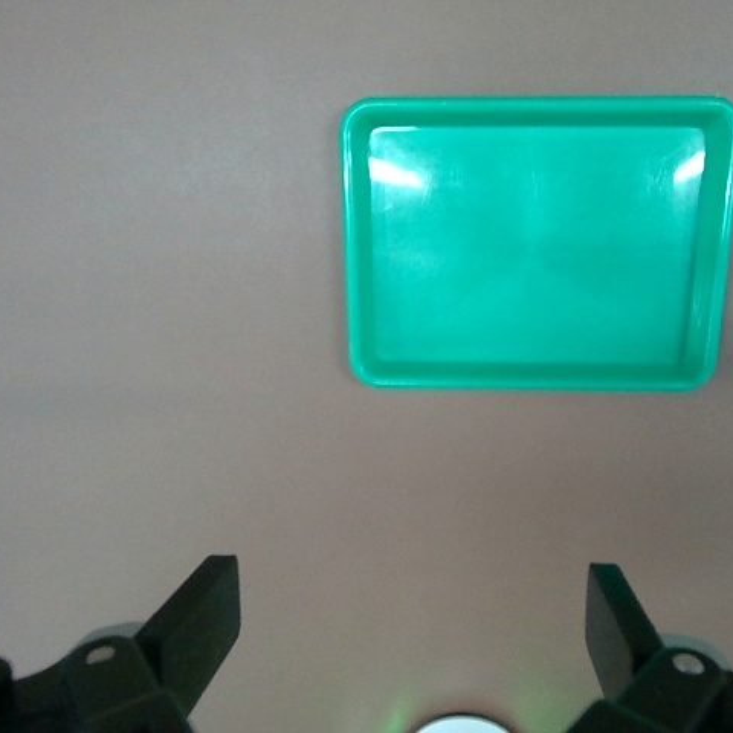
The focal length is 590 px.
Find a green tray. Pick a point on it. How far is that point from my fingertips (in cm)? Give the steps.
Where the fingertips would meet: at (413, 596), depth ≈ 16.4 cm
Green tray: at (539, 243), depth ≈ 53.8 cm
Ahead = object depth - fingertip depth = 53.8 - 16.4 = 37.4 cm
Right of the fingertips ≈ 9.1 cm
Down from the fingertips ≈ -18.0 cm
Straight-line distance = √(ahead² + right² + down²) = √(37.4² + 9.1² + (-18.0)²) = 42.5 cm
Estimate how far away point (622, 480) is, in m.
0.598
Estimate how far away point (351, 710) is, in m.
0.684
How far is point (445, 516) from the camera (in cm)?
61.3
